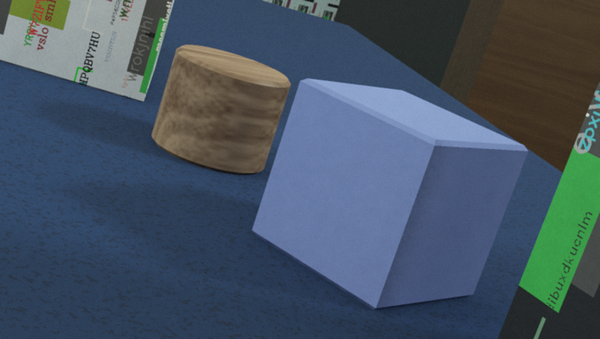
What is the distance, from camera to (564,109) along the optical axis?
8.079 feet

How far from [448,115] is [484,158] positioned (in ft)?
0.096

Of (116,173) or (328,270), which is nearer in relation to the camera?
(328,270)

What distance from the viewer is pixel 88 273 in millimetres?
250

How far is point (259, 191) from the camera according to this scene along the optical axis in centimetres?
36.1

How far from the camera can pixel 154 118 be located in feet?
1.354

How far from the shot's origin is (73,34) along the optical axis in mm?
421

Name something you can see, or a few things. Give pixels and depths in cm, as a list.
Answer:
- cylinder (220,110): 36.1 cm

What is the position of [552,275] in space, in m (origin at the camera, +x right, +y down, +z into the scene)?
(0.061, 0.025, 0.254)

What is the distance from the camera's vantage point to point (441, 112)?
320 millimetres

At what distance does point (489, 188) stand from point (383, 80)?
1.333 feet

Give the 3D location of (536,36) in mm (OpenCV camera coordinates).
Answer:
(535, -302, 2386)

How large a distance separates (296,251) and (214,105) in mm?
78

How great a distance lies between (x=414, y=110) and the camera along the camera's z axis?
30.8 centimetres

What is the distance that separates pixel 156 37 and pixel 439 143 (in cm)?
18.1

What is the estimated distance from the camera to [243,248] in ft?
0.988

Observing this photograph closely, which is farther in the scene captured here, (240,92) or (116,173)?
(240,92)

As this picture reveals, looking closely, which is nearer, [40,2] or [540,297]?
[540,297]
